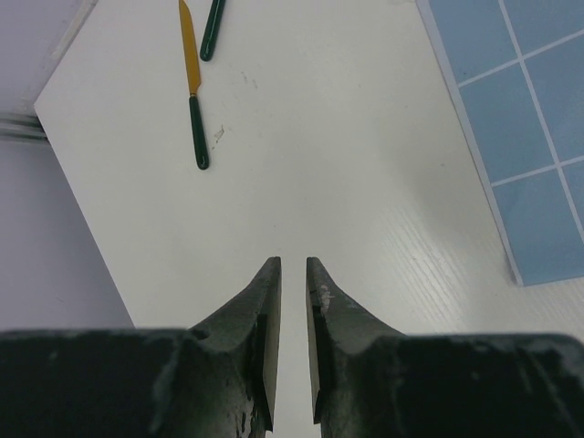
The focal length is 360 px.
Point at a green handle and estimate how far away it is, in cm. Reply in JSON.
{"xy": [202, 152], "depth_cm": 39.6}
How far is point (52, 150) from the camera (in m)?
0.594
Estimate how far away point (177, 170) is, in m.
0.424
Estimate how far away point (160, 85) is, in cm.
42.7
